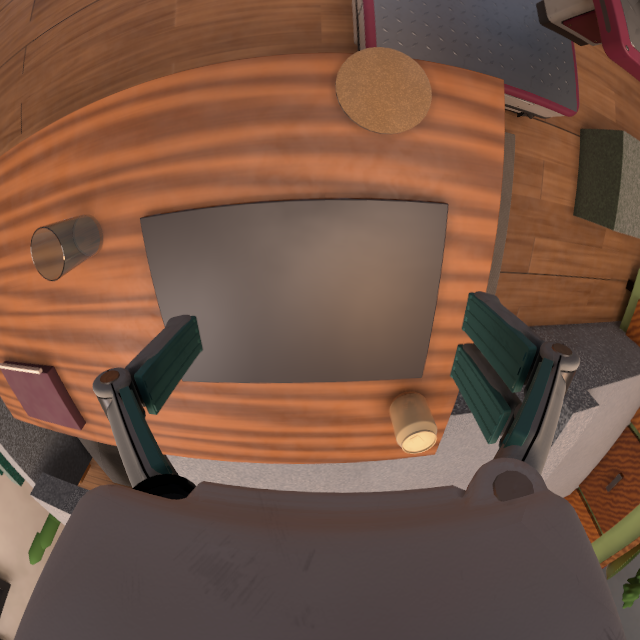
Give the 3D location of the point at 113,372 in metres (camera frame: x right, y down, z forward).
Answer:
(-0.070, 0.018, 0.084)

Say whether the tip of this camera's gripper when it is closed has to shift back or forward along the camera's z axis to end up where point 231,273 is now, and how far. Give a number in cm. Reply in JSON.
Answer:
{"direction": "forward", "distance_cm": 22.2}

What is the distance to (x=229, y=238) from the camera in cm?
33.1

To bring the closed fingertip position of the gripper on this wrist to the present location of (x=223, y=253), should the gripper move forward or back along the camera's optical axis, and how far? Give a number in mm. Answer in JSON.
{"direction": "forward", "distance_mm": 209}

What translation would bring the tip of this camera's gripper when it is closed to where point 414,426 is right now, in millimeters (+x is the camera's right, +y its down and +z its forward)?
(133, 148, 269)

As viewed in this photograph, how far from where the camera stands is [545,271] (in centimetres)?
83.7

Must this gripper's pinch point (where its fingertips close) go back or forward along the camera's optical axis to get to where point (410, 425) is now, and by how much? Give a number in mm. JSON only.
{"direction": "forward", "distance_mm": 272}

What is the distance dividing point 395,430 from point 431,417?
0.059m

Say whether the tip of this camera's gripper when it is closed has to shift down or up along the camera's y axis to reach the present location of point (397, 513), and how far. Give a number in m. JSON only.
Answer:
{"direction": "down", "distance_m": 0.021}

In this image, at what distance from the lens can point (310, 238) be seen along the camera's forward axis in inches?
13.13

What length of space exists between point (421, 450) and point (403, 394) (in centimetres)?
9.6

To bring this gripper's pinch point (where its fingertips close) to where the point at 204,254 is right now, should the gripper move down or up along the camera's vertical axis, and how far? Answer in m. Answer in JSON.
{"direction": "up", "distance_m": 0.086}

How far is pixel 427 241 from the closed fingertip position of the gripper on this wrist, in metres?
0.260

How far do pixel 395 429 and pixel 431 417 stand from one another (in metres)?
0.058

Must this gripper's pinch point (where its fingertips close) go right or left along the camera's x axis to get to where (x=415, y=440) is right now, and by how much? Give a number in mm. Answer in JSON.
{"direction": "right", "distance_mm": 137}

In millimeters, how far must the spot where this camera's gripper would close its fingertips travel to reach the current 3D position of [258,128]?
279

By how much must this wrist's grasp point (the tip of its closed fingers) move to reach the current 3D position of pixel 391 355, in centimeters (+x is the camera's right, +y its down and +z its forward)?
(9.7, 4.4, 28.4)

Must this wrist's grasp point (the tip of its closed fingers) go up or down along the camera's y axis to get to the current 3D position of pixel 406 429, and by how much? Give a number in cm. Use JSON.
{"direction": "down", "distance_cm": 15.3}

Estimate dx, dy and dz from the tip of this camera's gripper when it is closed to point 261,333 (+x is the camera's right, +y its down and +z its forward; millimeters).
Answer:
(-83, 12, 264)

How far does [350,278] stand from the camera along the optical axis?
358 millimetres
